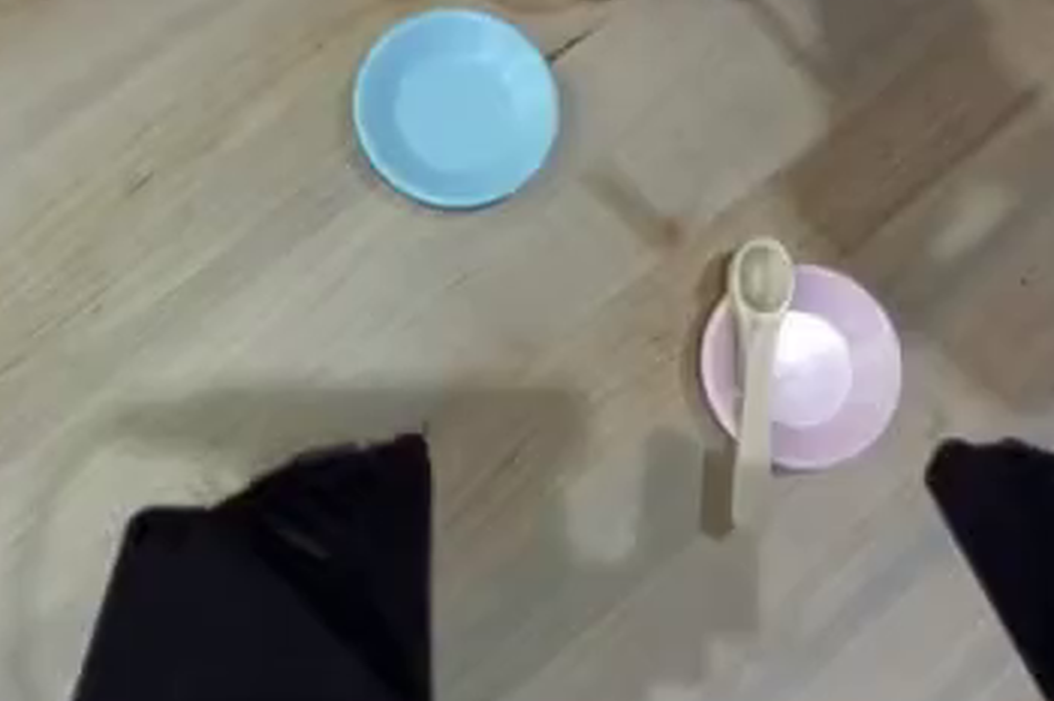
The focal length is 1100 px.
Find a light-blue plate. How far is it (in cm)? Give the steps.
Location: (453, 82)
Edge pixels: (384, 36), (527, 179)
Span in the image = sqrt((527 - 384)^2 + (179 - 36)^2) = 202 px
Real span ≈ 7.8 cm
Depth = focal length * real span / span in the image = 1100 * 7.8 / 202 = 42.5 cm
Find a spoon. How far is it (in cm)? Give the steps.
Location: (760, 281)
Edge pixels: (760, 239), (760, 500)
Span in the image = 500 - 239 = 261 px
Real span ≈ 10.1 cm
Depth = focal length * real span / span in the image = 1100 * 10.1 / 261 = 42.6 cm
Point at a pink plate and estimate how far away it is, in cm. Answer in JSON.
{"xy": [841, 362], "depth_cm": 42.9}
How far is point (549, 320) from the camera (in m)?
0.427
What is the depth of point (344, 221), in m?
0.424
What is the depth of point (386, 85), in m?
0.425
